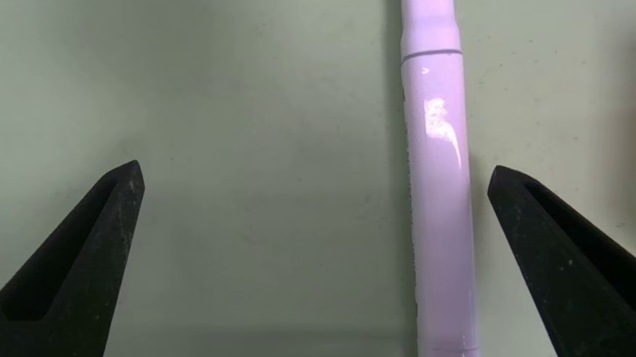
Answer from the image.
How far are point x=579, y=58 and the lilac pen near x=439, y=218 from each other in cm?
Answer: 6.6
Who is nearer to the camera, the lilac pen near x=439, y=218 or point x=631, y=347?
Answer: point x=631, y=347
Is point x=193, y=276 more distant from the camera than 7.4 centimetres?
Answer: yes
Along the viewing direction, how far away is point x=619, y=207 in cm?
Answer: 14.2
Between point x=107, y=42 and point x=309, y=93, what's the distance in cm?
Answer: 6.7
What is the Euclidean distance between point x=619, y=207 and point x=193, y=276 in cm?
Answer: 12.8
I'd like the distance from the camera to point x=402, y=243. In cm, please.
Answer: 14.3
